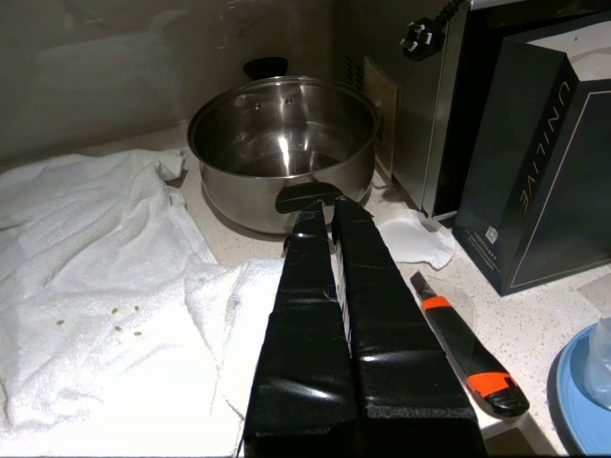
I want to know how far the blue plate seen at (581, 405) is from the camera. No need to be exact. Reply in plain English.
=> 397 mm from the camera.
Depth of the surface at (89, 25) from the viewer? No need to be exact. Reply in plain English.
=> The surface at (89, 25) sits about 607 mm away.
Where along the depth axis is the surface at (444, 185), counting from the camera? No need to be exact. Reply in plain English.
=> The depth is 512 mm.
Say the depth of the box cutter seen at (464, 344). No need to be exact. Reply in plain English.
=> I'd estimate 438 mm.
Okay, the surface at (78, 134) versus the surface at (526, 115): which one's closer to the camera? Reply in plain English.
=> Should be the surface at (526, 115).
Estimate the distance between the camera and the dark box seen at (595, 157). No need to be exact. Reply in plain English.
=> 371 mm, roughly.
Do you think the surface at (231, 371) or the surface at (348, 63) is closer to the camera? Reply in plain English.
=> Closer: the surface at (231, 371)
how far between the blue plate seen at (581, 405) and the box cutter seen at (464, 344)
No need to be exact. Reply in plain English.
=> I'd say 111 mm.
